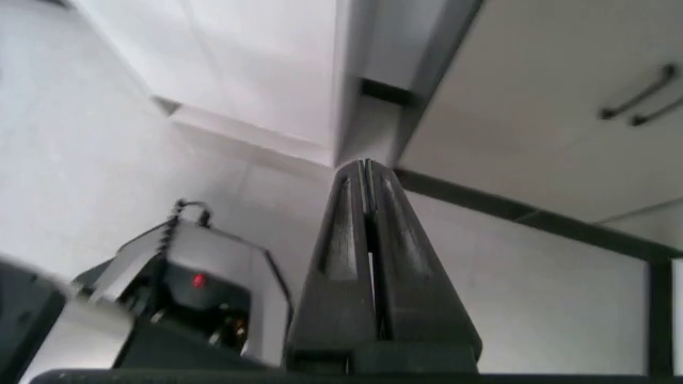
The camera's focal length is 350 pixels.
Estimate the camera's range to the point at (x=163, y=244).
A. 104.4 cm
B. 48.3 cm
A
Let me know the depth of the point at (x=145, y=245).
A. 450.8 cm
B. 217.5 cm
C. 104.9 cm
C
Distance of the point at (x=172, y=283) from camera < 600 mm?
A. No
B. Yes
A
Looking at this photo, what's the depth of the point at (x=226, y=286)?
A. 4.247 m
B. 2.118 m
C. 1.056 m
C
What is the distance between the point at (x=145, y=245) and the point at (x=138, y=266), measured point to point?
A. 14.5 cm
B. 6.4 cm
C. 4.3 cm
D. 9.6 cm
B
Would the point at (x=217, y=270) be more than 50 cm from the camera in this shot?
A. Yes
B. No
A
